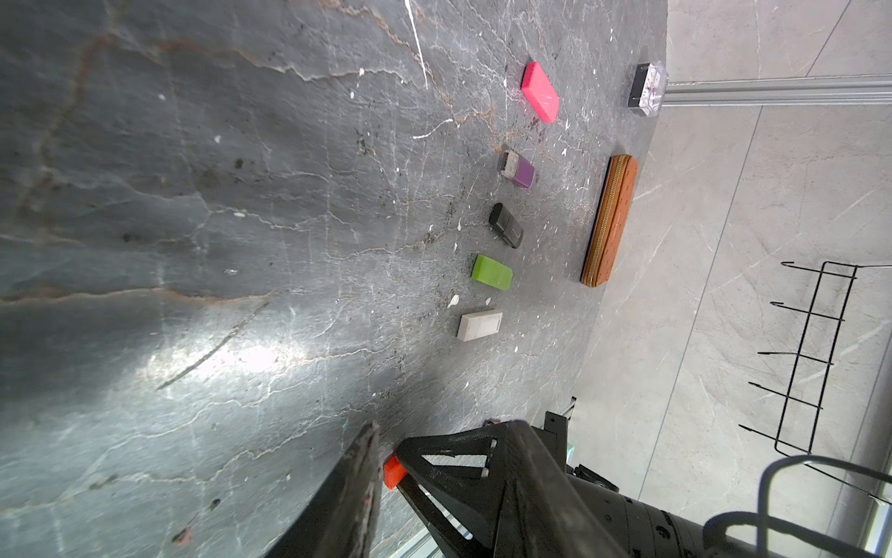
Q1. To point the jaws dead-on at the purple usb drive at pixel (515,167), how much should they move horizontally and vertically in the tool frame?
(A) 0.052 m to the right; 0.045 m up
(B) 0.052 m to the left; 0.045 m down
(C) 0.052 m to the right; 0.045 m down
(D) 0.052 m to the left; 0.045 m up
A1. A

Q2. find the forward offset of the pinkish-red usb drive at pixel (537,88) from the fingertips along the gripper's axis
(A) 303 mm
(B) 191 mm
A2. B

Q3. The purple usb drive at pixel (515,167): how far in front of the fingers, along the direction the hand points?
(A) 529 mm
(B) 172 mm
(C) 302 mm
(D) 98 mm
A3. B

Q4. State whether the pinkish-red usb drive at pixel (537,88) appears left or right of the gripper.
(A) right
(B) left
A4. A

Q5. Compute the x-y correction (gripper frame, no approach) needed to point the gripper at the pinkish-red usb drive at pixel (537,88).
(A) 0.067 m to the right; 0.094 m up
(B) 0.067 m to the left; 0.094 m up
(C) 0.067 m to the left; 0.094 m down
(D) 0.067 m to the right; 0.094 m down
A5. A

